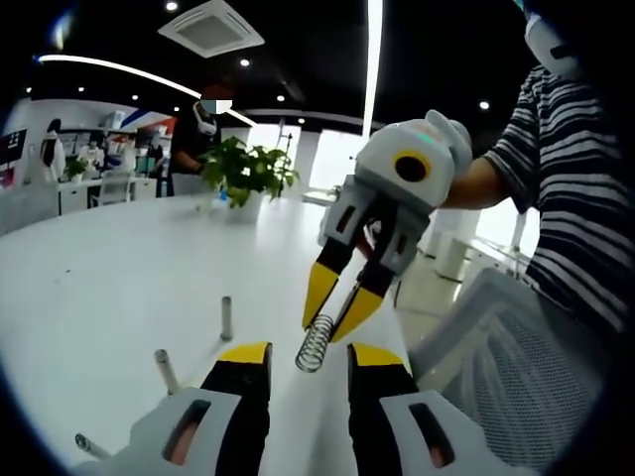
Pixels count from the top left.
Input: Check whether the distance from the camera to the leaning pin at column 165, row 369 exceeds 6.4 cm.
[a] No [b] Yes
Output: [b]
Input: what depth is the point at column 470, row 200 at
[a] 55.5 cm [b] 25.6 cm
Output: [b]
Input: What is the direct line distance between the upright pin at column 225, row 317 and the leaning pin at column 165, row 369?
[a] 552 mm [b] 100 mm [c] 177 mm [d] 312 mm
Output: [b]
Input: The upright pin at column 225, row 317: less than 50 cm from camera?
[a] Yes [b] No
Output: [a]
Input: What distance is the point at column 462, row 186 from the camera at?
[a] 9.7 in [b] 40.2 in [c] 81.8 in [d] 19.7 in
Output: [a]
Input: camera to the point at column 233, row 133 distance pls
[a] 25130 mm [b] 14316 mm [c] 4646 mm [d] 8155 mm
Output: [c]
